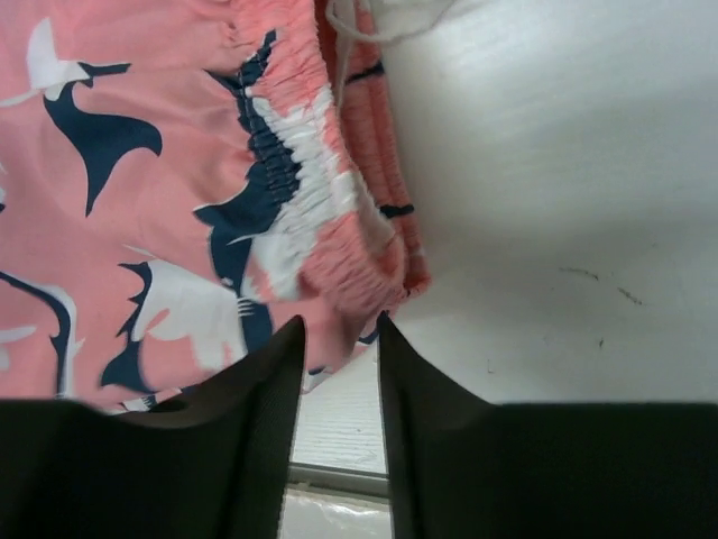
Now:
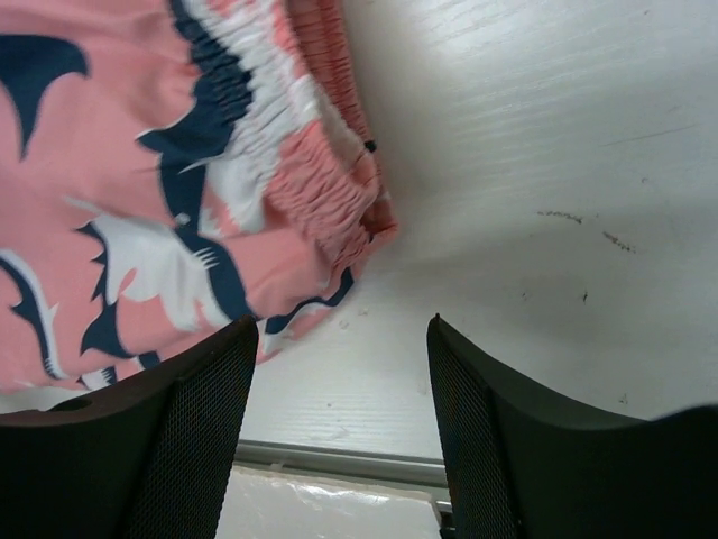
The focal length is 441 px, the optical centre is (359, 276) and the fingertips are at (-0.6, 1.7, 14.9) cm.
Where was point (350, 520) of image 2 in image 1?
out of view
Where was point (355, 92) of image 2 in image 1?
[397, 163]
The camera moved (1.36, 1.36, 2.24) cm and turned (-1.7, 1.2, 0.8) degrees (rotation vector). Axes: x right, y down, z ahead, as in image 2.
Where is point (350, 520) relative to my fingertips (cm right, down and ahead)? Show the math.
Same point in image 1: out of view, so can't triangulate
Depth by eye ≈ 32.6 cm
Right of the camera ≈ -0.7 cm
Down from the camera ≈ 18.2 cm
From the fingertips = (right, down, depth) - fingertips = (-0.7, 18.2, 32.6) - (-0.6, 1.7, 14.9) = (-0.1, 16.5, 17.7) cm
Between the fingers? no
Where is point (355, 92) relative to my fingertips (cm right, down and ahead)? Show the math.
Same point in image 1: (397, 163)
Lens distortion: small
Without the rotation = (397, 163) rotated by (1.7, -1.2, -0.8) degrees = (386, 149)
Parallax in y = 149 - 92 = 57 px
Pixels from centre = 149 - 276 = -127 px
Depth = (focal length * move down - pixels from centre * move ahead) / parallax = (441 * 1.36 - (-127) * 2.24) / 57 = (599.76 - (-284.48)) / 57 = 884.24 / 57 = 15.5 cm
Right of the camera = (x - centre x) * depth / focal length = (355 - 359) * 15.5 / 441 = -0.1 cm
Down from the camera = (y - centre y) * depth / focal length = (92 - 276) * 15.5 / 441 = -6.5 cm
From the fingertips = (right, down, depth) - fingertips = (-0.1, -6.5, 15.5) - (-0.6, 1.7, 14.9) = (0.5, -8.2, 0.6) cm
Between the fingers? no
